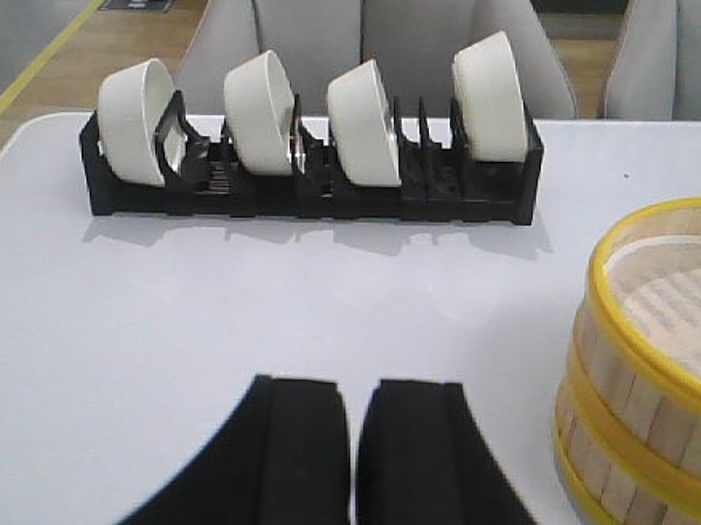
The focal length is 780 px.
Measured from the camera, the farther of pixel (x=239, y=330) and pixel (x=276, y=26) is pixel (x=276, y=26).
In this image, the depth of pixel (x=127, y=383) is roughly 53.7 centimetres.
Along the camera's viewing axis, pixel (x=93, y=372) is 54.6 centimetres out.
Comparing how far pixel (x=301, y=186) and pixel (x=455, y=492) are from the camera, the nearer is pixel (x=455, y=492).
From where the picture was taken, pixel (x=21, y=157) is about 80.0 centimetres away.
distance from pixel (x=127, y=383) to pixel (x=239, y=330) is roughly 9.1 centimetres
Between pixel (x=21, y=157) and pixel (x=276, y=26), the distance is 35.4 centimetres.
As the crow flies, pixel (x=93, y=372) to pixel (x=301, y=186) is 25.5 centimetres.
